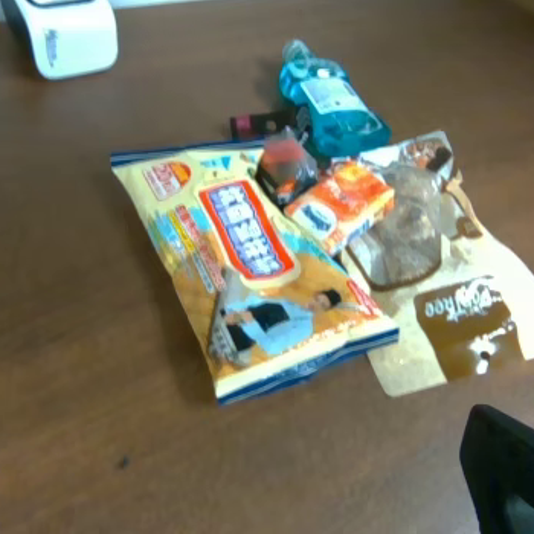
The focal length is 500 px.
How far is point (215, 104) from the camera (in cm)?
52.9
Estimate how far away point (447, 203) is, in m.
0.43
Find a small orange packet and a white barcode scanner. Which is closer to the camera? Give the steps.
Small orange packet: at (348, 200), depth ≈ 39.4 cm
White barcode scanner: at (60, 17), depth ≈ 47.2 cm
Comparison: 39.4 < 47.2
Closer: small orange packet
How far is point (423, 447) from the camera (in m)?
0.32
